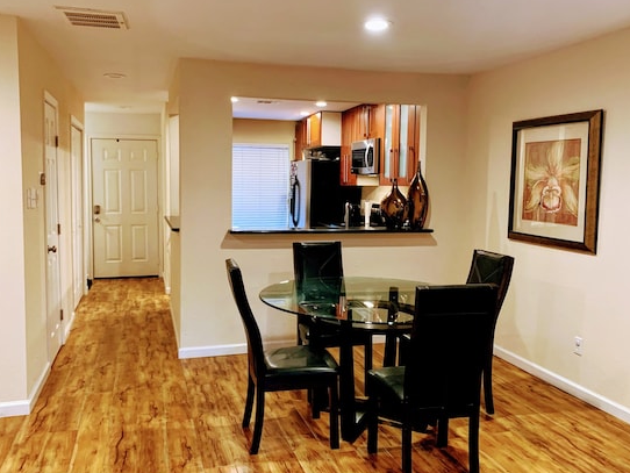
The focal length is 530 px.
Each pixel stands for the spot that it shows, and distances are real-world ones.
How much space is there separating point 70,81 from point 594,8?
4283mm

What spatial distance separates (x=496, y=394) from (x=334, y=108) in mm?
3795

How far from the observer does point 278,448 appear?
2.83 metres

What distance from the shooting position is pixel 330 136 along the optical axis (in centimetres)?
648

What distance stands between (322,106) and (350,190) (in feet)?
3.60

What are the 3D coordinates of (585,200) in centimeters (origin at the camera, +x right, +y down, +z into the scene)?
(171, -23, 341)

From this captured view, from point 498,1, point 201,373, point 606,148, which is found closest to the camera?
point 498,1

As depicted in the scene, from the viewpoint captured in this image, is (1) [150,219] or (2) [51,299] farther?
(1) [150,219]

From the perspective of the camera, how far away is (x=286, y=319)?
4.46m

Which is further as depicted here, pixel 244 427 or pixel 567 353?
pixel 567 353

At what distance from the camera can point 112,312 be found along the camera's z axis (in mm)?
5656

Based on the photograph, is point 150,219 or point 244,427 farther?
point 150,219

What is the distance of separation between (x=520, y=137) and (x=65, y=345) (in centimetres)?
401

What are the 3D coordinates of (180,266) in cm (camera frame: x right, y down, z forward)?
(-106, 24, 422)

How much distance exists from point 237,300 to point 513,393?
2.09m

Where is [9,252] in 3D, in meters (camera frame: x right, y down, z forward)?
(-1.74, 0.09, 3.03)

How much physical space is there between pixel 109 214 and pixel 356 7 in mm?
5687

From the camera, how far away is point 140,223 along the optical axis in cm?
755

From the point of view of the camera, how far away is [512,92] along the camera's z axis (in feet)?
13.3

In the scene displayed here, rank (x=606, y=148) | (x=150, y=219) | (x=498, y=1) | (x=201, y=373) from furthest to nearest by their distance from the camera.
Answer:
1. (x=150, y=219)
2. (x=201, y=373)
3. (x=606, y=148)
4. (x=498, y=1)

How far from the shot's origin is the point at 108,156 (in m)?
7.36

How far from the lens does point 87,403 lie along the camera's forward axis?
11.0ft

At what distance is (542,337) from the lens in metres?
3.85
